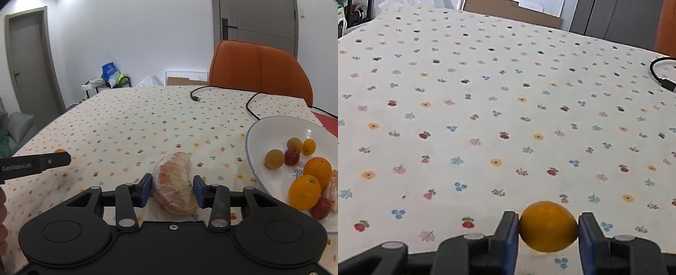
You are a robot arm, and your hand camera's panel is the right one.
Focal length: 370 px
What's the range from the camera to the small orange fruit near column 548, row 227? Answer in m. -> Close to 0.138 m.
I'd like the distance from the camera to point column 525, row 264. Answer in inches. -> Roughly 7.2 in from the viewpoint.
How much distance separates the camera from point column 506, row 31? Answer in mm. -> 460 mm, roughly.
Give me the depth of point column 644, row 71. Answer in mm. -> About 441 mm from the camera.
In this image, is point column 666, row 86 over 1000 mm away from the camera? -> No.
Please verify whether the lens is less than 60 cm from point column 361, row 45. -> Yes.
